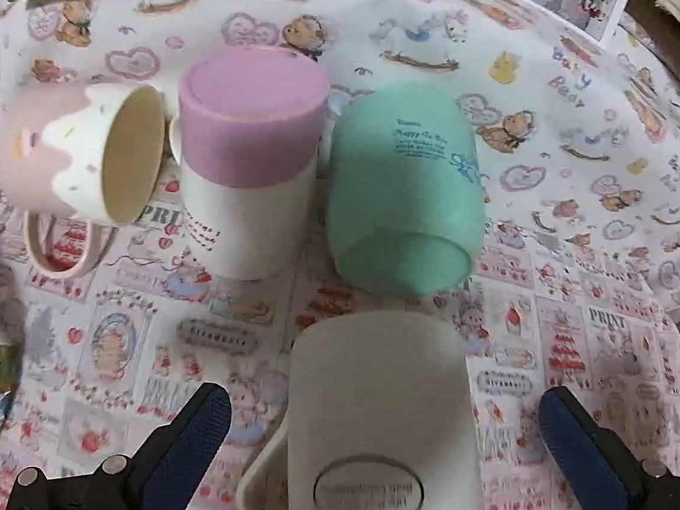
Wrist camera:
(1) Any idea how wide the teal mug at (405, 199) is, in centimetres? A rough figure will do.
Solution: 8 cm
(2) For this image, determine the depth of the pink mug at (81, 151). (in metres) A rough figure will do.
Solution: 0.12 m
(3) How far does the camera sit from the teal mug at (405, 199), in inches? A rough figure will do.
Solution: 6 in
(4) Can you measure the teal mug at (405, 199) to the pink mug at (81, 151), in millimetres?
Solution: 159 mm
